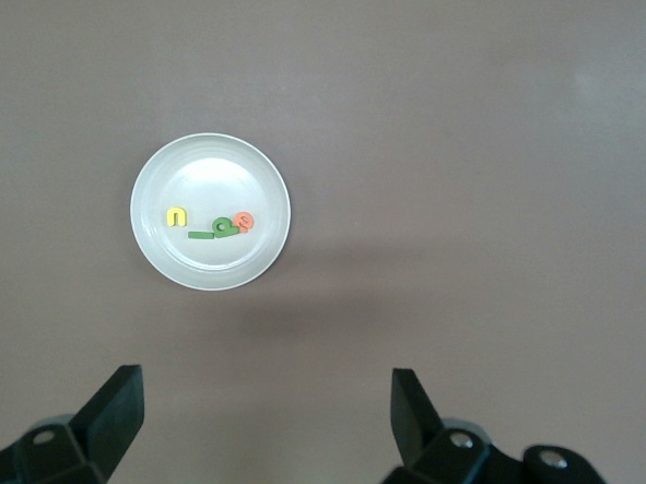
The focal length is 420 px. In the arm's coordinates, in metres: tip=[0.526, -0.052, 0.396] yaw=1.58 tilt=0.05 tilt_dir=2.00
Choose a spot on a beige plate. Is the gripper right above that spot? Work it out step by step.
Beige plate: pixel (208, 177)
Where the gripper would land: (275, 241)
Gap right in the image: about -0.084 m
Gap up in the image: about 0.083 m
Image right, in the arm's axes = (cos(yaw), sin(yaw)) = (cos(1.58), sin(1.58)) = (-0.009, 1.000)
Image up, in the arm's axes = (-sin(yaw), cos(yaw)) = (-1.000, -0.009)
Move = gap right * image right + gap up * image up = -0.084 * (-0.009, 1.000) + 0.083 * (-1.000, -0.009) = (-0.082, -0.085) m
Goal = tip + move = (0.526, -0.052) + (-0.082, -0.085) = (0.444, -0.137) m
Distance to move = sqrt((-0.082)^2 + (-0.085)^2) = 0.118 m
Lined up (within 0.02 m)? 0.118 >= 0.02, so no
